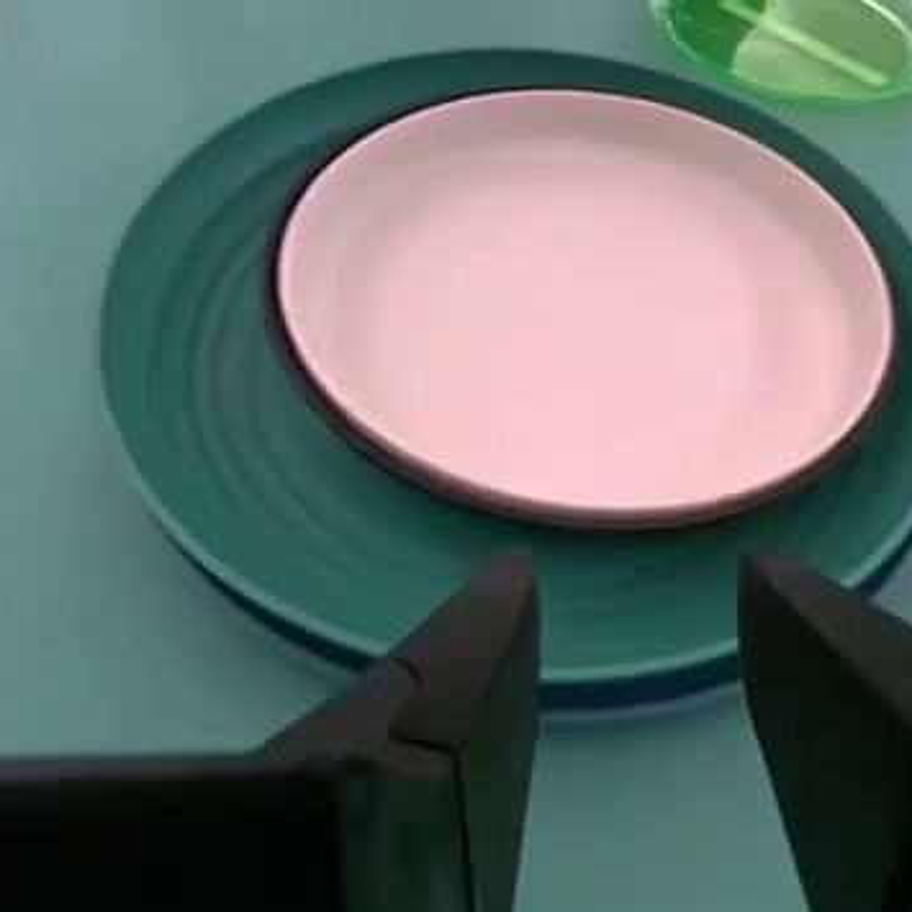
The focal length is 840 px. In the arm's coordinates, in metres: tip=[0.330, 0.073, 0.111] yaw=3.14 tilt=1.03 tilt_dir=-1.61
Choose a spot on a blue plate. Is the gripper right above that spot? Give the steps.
Blue plate: at (579, 692)
Where the gripper would land: (567, 830)
Gap right in the picture ≈ 0.000 m
Gap up in the picture ≈ 0.020 m
Picture right, in the arm's axes = (cos(yaw), sin(yaw)) = (cos(3.14), sin(3.14)) = (-1.000, 0.002)
Picture up, in the arm's axes = (-sin(yaw), cos(yaw)) = (-0.002, -1.000)
Move = gap right × picture right + gap up × picture up = 0.000 × (-1.000, 0.002) + 0.020 × (-0.002, -1.000) = (0.000, -0.020) m
Target = tip + move = (0.330, 0.073) + (0.000, -0.020) = (0.330, 0.053) m
Length of the move = √(0.000² + (-0.020)²) = 0.02000 m
Lined up (within 0.02 m)? 0.02000 ≥ 0.02, so no
